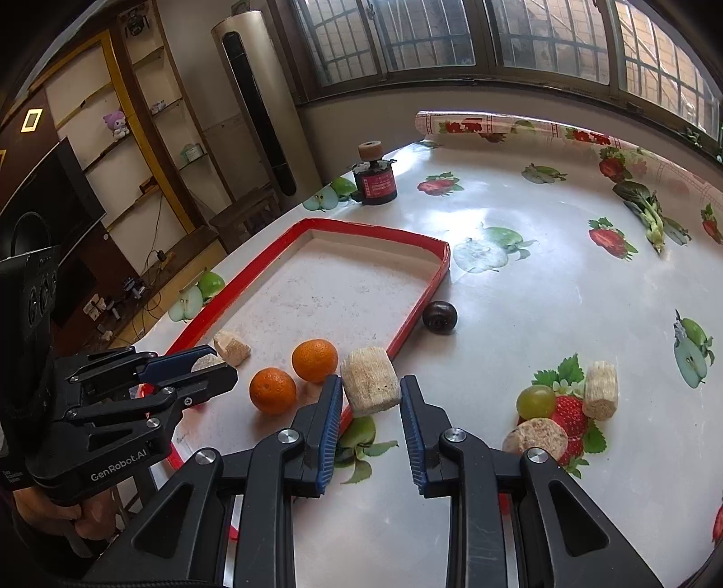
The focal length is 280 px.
Between pixel (x=281, y=103) and pixel (x=467, y=267), the object deeper in the scene is pixel (x=281, y=103).
The extra depth of pixel (x=220, y=163) over pixel (x=445, y=421) is sixty inches.
Seen from the camera, pixel (x=406, y=368) lies at a depth of eight inches.
Seen from the camera, pixel (x=582, y=282) lies at a depth of nine inches.
The camera sees pixel (x=217, y=163) at a depth of sixty-two inches.
The estimated distance from pixel (x=445, y=421) to pixel (x=281, y=103) is eighty inches.
Measured point to point, pixel (x=220, y=163) and pixel (x=406, y=368) are eighty-three inches apart.
